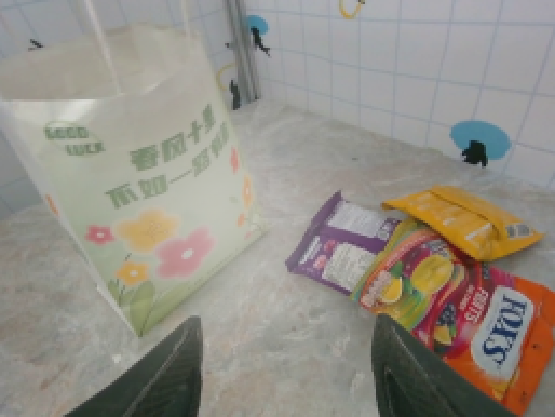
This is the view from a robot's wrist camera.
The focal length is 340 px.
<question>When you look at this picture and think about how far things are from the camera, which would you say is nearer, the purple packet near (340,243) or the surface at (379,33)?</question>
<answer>purple packet near (340,243)</answer>
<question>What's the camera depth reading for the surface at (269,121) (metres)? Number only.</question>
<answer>0.748</answer>
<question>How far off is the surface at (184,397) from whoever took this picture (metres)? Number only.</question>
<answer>0.082</answer>
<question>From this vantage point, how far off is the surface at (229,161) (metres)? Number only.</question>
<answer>0.335</answer>
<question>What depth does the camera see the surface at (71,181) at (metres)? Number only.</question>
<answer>0.250</answer>
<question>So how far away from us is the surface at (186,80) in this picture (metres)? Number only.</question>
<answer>0.250</answer>
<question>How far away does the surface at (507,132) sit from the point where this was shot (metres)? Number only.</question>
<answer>0.484</answer>
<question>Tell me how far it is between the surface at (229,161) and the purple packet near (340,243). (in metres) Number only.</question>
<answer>0.159</answer>
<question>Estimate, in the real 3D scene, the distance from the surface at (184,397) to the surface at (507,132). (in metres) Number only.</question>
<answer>0.559</answer>
